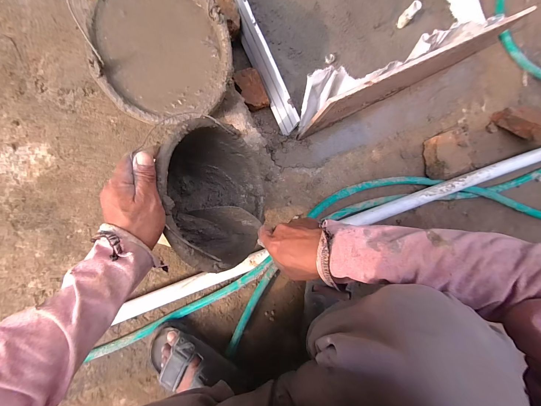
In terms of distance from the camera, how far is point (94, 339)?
23.6 centimetres

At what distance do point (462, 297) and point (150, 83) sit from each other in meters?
0.50

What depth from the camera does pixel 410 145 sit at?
62.5 cm

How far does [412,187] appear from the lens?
61.6 centimetres

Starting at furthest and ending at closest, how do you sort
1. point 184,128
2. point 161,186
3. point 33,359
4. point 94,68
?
point 94,68 → point 184,128 → point 161,186 → point 33,359

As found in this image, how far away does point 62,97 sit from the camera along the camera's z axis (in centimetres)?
50.2

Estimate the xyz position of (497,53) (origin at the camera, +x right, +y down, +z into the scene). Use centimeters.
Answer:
(59.9, -39.5, 65.8)

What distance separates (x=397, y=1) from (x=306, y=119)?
42.2cm

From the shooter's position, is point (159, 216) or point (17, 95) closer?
point (159, 216)

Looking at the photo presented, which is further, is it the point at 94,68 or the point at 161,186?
the point at 94,68

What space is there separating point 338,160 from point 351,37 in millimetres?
304

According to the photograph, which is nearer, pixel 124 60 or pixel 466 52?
pixel 124 60

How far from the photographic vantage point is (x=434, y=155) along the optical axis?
0.59m

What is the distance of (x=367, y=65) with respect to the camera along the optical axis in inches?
23.93

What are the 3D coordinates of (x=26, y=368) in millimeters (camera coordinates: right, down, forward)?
(-194, 132, 188)

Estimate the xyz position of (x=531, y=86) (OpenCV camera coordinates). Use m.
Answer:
(0.705, -0.316, 0.678)

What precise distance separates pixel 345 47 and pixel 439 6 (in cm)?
28.9

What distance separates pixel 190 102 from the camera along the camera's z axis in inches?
15.39

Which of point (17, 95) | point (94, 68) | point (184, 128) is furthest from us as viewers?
point (17, 95)

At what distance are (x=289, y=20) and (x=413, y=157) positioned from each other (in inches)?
17.75

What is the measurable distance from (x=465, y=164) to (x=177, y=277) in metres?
0.71

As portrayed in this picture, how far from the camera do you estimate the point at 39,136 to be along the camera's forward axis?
0.50 m

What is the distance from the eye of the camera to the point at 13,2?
49.3cm
